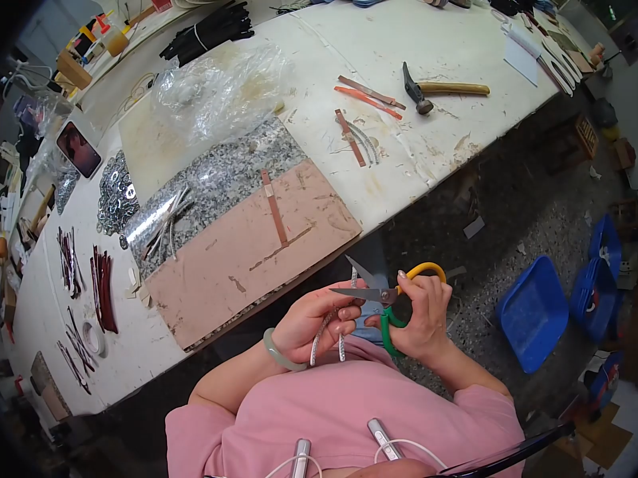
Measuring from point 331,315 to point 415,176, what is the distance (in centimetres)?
28.5

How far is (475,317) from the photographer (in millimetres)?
1074

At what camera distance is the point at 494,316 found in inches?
42.55

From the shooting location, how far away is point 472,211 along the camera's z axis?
43.91 inches

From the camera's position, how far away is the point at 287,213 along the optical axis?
37.8cm

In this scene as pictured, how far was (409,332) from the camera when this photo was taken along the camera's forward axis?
0.286 metres

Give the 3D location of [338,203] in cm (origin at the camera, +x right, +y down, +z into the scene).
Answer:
(3.1, -5.5, 38.0)

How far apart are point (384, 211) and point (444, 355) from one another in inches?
9.86

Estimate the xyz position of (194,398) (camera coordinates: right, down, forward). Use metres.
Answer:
(-0.195, 0.240, 0.282)

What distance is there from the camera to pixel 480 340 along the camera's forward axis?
41.84 inches

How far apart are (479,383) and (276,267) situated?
0.373 metres

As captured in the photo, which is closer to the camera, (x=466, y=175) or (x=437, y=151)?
(x=437, y=151)

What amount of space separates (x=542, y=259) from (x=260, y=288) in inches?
59.45

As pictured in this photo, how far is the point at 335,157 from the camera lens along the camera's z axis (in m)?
0.417

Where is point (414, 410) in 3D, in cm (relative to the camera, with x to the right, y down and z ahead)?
(9.6, 18.1, 19.7)

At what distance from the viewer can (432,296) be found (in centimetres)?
28.9

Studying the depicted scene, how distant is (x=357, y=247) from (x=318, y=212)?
118mm

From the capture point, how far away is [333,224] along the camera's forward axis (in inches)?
14.86

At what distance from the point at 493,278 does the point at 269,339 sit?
1306 millimetres
